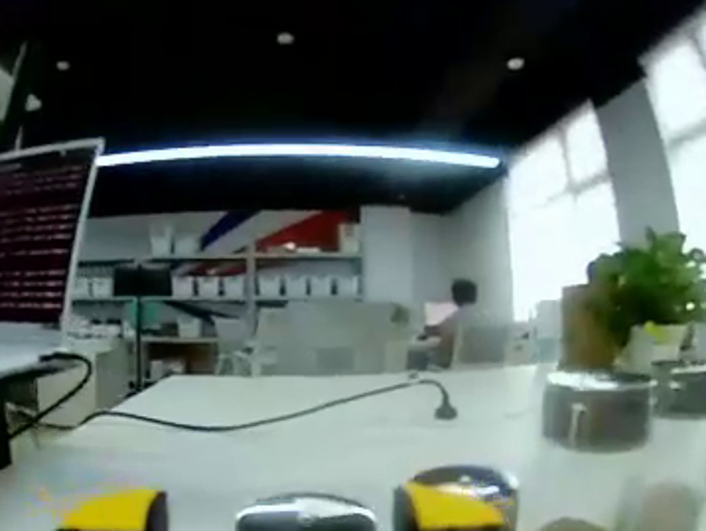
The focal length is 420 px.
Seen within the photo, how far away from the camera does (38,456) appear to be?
0.309m

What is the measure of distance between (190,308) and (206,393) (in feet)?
15.192

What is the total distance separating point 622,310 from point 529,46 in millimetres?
2471

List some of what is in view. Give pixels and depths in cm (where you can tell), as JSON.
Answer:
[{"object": "white table", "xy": [233, 445], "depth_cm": 44.9}, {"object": "black cable", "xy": [292, 411]}]

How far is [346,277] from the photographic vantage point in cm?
538.6

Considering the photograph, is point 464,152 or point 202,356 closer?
point 464,152

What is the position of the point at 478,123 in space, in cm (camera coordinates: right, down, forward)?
(127.2, -141.2, 380.3)

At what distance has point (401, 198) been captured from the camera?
5.842 metres

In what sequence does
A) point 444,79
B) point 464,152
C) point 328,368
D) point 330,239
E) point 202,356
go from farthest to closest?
1. point 330,239
2. point 202,356
3. point 464,152
4. point 444,79
5. point 328,368

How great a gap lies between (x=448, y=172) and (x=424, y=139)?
121.6 centimetres

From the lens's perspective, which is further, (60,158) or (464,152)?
(464,152)

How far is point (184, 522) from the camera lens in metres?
0.240

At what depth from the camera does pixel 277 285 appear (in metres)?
5.210

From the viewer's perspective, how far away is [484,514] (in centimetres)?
8.4

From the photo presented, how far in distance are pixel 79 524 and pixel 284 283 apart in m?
5.221

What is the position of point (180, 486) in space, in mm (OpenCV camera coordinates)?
(-151, 198, 307)

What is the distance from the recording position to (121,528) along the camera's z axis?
0.228 feet

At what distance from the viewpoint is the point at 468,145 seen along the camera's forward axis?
4254 mm
